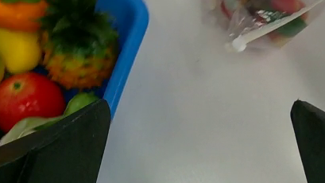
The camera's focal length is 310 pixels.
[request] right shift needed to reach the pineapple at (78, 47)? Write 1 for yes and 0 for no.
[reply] 0
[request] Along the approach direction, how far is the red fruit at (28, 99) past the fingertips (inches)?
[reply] Approx. 4.9 in
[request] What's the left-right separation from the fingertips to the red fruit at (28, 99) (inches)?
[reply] Left 8.2 in
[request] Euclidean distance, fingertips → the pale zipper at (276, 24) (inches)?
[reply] Approx. 10.6 in
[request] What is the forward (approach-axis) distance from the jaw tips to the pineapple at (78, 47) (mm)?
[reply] Approx. 172 mm
